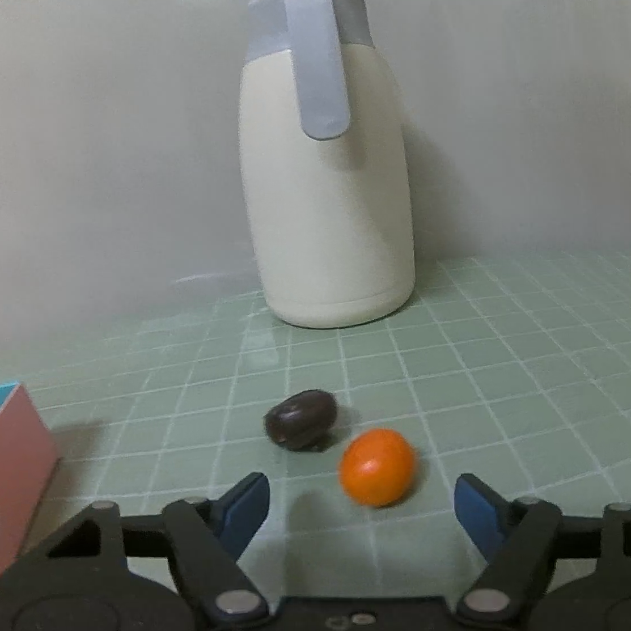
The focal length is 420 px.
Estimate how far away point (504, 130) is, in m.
0.375
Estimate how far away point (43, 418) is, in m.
0.257
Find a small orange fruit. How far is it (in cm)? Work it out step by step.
Position in the image: (376, 467)
Endpoints: (370, 507), (385, 428)
Size in pixels = sqrt((385 - 370)^2 + (507 - 428)^2) = 80 px
Real size: about 3.3 cm
Depth = focal length * real size / size in pixels = 420 * 3.3 / 80 = 17.3 cm
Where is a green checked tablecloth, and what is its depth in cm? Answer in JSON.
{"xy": [574, 393], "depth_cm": 22.2}
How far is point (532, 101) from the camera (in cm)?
35.8
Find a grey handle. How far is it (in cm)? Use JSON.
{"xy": [322, 76], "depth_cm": 18.5}
